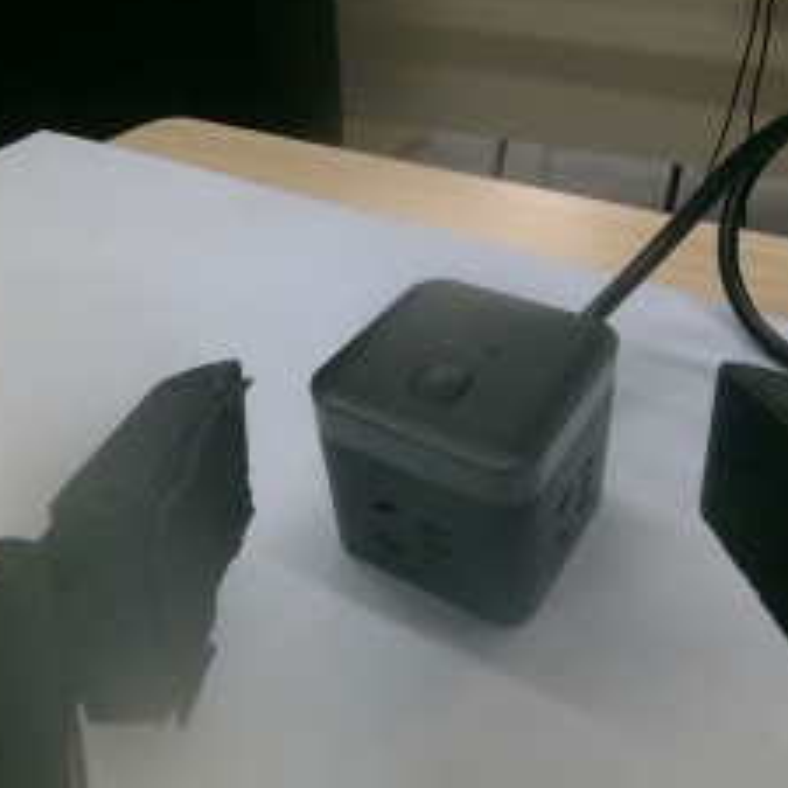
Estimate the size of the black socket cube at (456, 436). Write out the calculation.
True size: about 7.9 cm
Opposite edges: (420, 587), (492, 291)
Size in the image = sqrt((492 - 420)^2 + (587 - 291)^2) = 305 px
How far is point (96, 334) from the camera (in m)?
0.31
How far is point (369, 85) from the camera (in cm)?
164.0
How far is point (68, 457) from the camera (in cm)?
25.0
